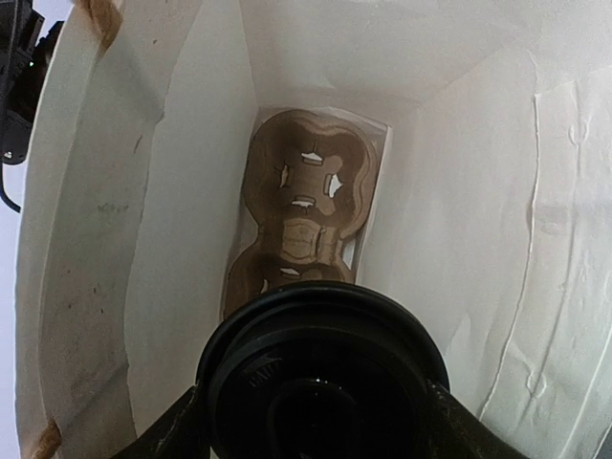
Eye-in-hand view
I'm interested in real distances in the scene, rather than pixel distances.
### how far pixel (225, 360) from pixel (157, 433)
about 2.8 cm

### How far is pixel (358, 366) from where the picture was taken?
about 8.0 cm

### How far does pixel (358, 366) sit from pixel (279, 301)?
about 3.0 cm

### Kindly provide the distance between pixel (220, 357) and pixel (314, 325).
about 3.3 cm

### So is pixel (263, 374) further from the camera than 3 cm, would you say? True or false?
true

